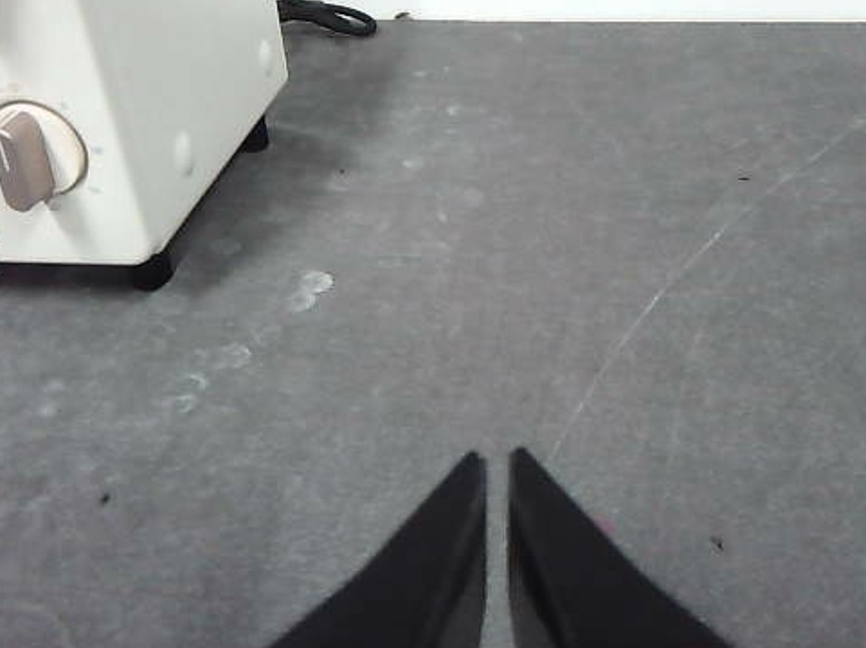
Operator: Is the knob at (36, 148) leftward or rightward of the gripper? Use a full sentence.
Robot: To reach the knob at (36, 148), the hand has to go left.
Operator: How much approach distance remains between the fingertips and the knob at (36, 148)? Round it. Use a full sentence.
Robot: In the pointing direction, the distance still to close between the jaws and the knob at (36, 148) is 7 inches.
